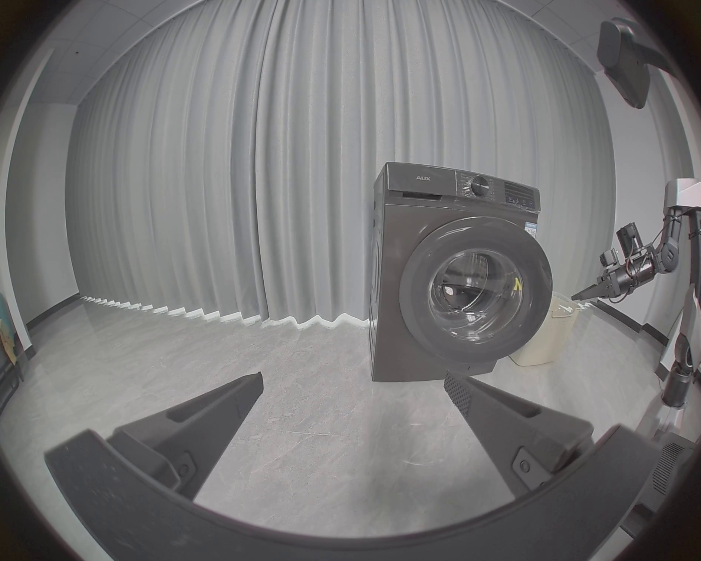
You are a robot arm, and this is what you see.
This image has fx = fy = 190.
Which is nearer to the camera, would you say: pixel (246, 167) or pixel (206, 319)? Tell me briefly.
Pretty sure it's pixel (246, 167).
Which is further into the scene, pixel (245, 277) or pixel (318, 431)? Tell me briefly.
Pixel (245, 277) is the more distant one.
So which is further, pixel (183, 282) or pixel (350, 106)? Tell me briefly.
Pixel (183, 282) lies farther out.
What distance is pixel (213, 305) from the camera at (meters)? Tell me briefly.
Pixel (213, 305) sits about 1.219 m away.
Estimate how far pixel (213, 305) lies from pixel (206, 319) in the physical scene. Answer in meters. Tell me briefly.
Around 0.118 m.
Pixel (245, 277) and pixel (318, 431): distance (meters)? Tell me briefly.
0.960 m or so.
